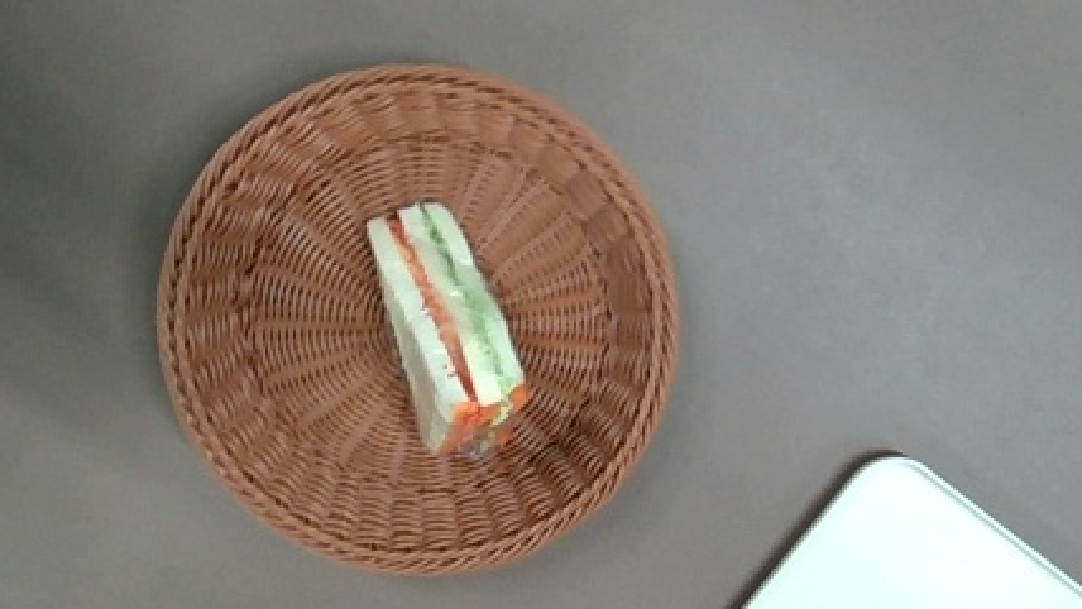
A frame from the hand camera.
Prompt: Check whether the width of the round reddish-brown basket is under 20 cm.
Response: Nope.

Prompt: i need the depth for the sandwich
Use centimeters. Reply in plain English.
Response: The sandwich lies at roughly 50.7 cm from the camera.

